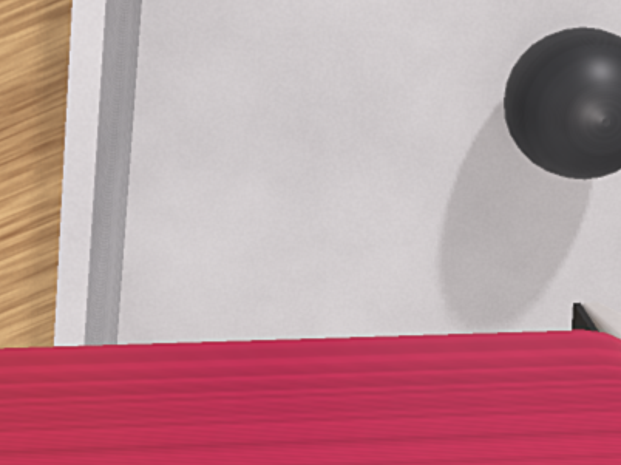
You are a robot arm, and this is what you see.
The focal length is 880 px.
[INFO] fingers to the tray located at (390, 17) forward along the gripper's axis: 0.10 meters
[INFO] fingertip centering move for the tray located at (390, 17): 0.03 meters to the right and 0.03 meters up
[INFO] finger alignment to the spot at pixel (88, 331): 0.04 meters to the left and 0.03 meters down
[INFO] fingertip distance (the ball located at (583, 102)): 0.10 meters
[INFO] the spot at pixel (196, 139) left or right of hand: left
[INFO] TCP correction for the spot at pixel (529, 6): 0.07 meters to the right and 0.04 meters up
